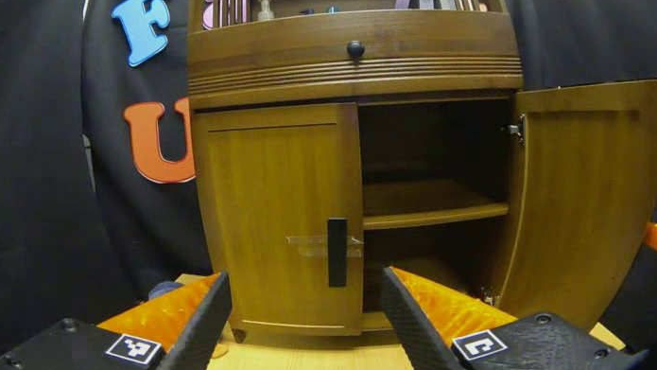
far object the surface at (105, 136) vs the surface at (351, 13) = surface at (105, 136)
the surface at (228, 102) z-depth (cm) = 40.9
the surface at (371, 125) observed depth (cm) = 72.6
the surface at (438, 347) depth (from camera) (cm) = 8.3
